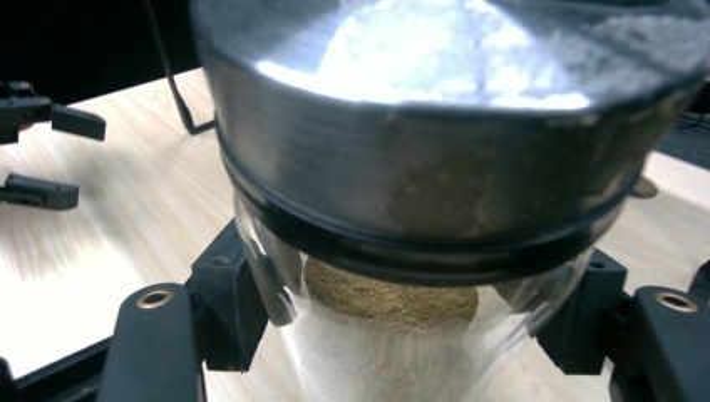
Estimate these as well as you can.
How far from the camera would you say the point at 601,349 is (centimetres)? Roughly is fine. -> roughly 7 centimetres
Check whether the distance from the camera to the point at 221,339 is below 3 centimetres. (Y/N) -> N
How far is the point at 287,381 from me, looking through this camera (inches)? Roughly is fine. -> roughly 8 inches
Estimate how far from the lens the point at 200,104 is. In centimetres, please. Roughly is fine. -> roughly 46 centimetres
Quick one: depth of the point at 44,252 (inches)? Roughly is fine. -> roughly 11 inches
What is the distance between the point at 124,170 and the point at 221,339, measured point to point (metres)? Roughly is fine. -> roughly 0.36 metres
